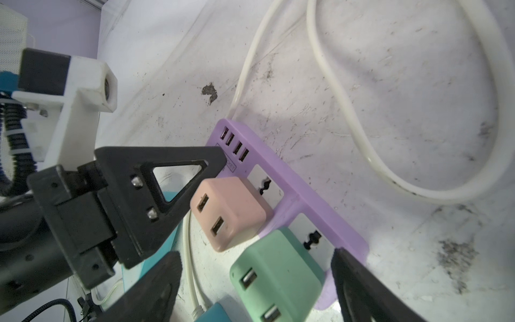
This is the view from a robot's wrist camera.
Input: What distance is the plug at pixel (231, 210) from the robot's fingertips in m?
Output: 0.031
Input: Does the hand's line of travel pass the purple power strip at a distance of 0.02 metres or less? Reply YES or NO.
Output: NO
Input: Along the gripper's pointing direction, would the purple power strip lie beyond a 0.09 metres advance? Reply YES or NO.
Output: NO
